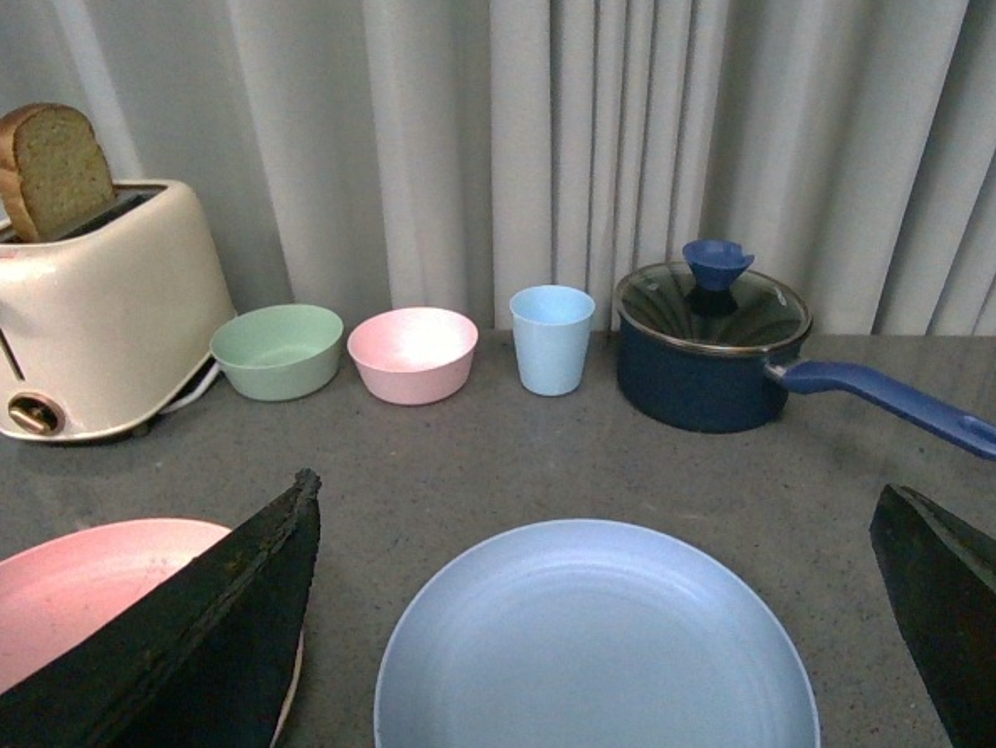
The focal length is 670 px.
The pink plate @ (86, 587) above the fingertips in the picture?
No.
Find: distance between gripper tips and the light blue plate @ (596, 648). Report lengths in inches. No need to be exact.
About 13 inches.
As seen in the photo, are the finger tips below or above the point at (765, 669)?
Above.
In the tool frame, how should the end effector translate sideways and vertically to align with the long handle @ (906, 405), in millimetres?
Right 239 millimetres, down 183 millimetres.
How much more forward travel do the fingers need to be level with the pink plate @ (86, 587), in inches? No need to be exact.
About 8 inches.
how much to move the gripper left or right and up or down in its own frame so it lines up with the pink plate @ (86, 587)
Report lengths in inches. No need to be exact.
Left 11 inches, down 10 inches.
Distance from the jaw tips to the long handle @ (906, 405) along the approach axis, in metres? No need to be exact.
About 0.29 metres.
